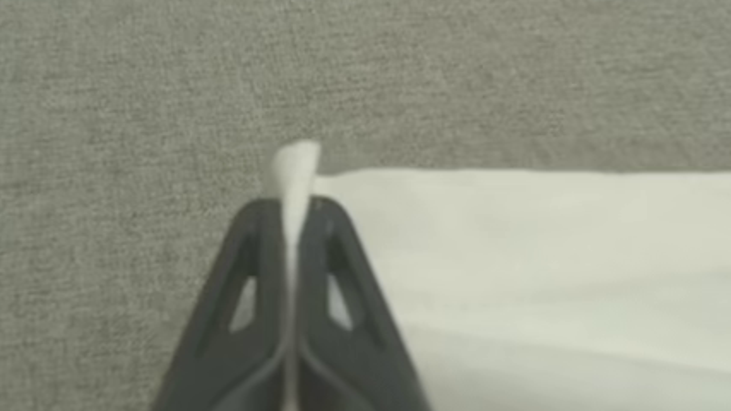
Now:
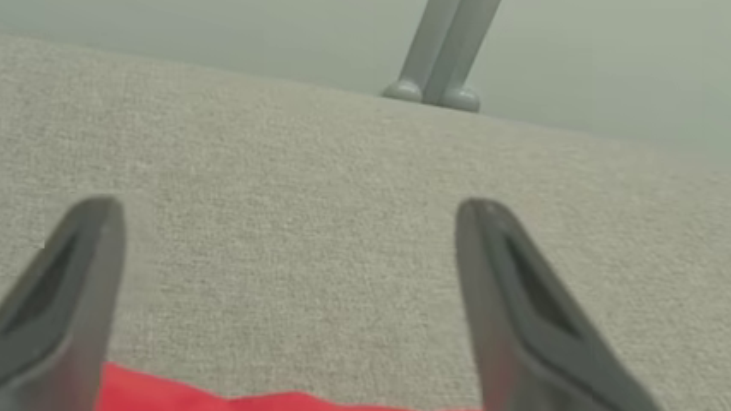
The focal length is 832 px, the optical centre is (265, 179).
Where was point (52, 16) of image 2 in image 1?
out of view
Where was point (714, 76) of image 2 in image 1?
out of view
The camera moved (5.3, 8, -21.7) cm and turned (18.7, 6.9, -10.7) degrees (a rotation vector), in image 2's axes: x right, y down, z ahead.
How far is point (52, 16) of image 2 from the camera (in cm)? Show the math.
In image 1: out of view, so can't triangulate
Depth by eye ≈ 72.4 cm
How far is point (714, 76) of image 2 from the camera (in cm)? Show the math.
In image 1: out of view, so can't triangulate
Depth by eye ≈ 85.1 cm
